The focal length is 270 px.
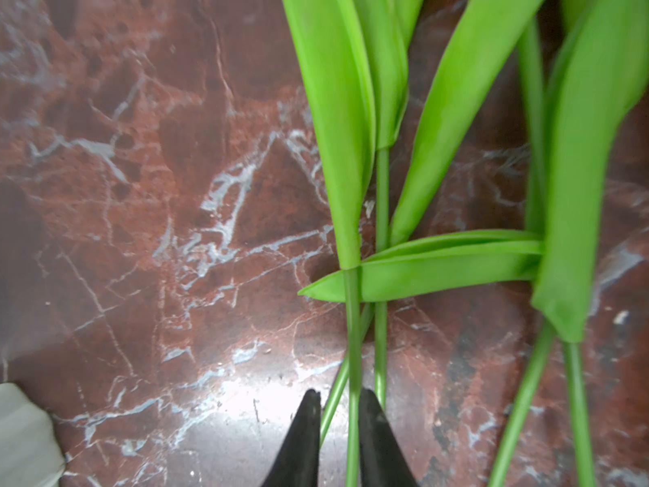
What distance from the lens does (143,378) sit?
139mm

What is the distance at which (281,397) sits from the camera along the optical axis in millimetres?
127

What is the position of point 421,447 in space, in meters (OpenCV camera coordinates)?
(0.043, 0.084, 0.118)

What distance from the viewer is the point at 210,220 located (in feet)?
0.406

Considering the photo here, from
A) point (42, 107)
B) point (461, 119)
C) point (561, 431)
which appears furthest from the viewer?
point (42, 107)

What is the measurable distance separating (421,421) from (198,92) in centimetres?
16.3

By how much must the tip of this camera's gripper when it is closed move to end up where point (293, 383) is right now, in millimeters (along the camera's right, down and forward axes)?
(-17, 9, 31)

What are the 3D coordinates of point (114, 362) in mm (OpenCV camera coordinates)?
(-105, 56, 141)

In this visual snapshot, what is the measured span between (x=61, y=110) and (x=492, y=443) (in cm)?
23.6

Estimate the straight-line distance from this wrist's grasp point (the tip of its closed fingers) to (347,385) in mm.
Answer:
28

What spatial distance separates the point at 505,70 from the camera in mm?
97

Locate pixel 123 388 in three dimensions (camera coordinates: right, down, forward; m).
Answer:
(-0.101, 0.069, 0.142)

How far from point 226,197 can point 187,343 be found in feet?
0.223

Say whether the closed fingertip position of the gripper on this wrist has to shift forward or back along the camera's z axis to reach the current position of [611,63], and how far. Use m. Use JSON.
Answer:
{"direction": "back", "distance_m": 0.022}

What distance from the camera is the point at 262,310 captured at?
124 mm

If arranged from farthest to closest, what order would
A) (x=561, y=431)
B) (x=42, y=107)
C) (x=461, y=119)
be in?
(x=42, y=107) > (x=561, y=431) > (x=461, y=119)

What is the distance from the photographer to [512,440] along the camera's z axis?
0.355 feet

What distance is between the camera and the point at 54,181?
0.446 feet

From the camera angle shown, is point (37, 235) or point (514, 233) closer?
point (514, 233)

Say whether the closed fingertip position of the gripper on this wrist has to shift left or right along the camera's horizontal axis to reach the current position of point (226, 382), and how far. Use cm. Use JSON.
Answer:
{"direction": "left", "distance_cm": 4.9}

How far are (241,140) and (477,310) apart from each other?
11.7cm

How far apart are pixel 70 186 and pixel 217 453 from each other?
0.457 feet

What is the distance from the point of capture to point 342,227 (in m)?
0.090

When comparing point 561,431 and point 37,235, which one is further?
point 37,235

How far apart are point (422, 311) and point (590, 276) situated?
0.178 ft

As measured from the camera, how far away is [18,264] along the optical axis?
14.5 cm
